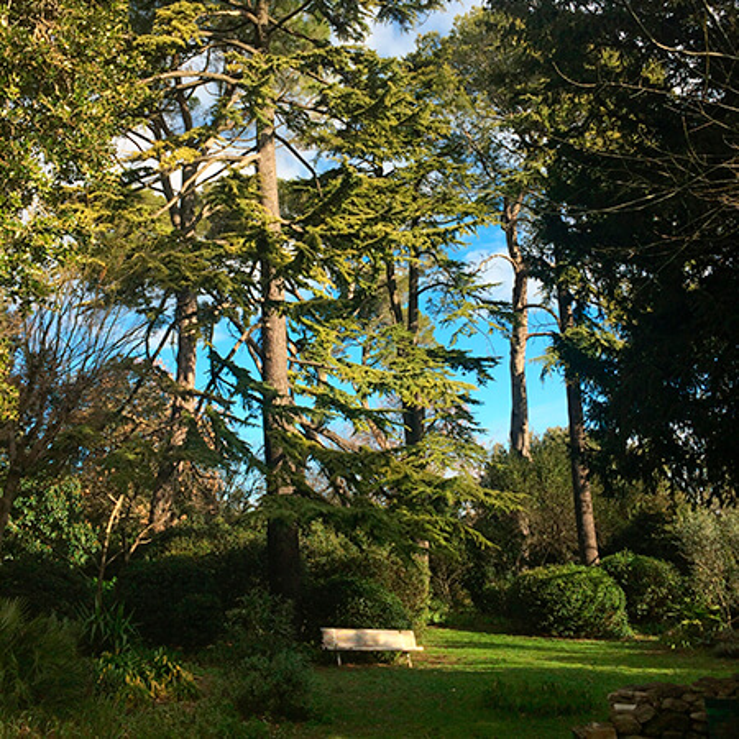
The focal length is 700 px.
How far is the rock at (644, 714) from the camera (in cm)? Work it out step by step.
Edge pixels: (633, 713), (655, 713)
Actual size ≈ 20.7 cm
Apparent size = 655 − 633 = 22 px
Depth = focal length × actual size ÷ apparent size = 700 × 20.7 ÷ 22 = 658.6 cm
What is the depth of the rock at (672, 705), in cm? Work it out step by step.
Edge pixels: (656, 703), (693, 705)
Actual size ≈ 35.9 cm
Apparent size = √((693 − 656)² + (705 − 703)²) = 37 px
Depth = focal length × actual size ÷ apparent size = 700 × 35.9 ÷ 37 = 679.2 cm
